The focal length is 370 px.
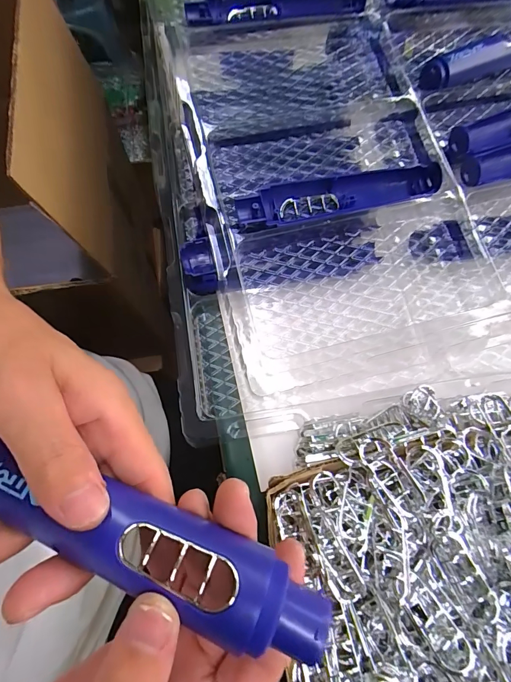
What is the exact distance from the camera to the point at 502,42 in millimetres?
350

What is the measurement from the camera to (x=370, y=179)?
0.318 metres

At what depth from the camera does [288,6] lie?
34.8 cm

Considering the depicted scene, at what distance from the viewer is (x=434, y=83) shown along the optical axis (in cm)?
34.0

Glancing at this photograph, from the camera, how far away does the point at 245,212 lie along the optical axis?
306 millimetres

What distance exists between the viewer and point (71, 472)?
0.146m

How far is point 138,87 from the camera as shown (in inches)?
39.23

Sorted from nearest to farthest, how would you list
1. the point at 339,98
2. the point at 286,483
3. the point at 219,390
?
the point at 286,483 < the point at 219,390 < the point at 339,98

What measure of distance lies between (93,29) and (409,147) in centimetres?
126.0

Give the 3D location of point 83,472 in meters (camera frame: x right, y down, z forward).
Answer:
(-0.070, 0.053, 0.150)

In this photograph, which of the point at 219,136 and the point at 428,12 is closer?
the point at 219,136

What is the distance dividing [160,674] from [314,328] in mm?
230

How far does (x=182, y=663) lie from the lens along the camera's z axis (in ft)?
0.541

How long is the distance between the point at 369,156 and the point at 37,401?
33.5cm

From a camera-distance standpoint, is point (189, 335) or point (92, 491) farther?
point (189, 335)

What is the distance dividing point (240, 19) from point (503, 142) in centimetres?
26.4

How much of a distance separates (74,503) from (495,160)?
40.0cm

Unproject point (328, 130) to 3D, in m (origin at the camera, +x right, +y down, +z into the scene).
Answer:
(0.068, -0.197, 0.347)

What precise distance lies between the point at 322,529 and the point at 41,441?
186 mm

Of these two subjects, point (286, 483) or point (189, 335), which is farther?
point (189, 335)

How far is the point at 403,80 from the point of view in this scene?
360 millimetres

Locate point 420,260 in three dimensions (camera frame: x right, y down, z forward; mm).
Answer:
(141, -70, 319)

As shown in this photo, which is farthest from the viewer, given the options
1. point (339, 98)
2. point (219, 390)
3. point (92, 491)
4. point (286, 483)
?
point (339, 98)
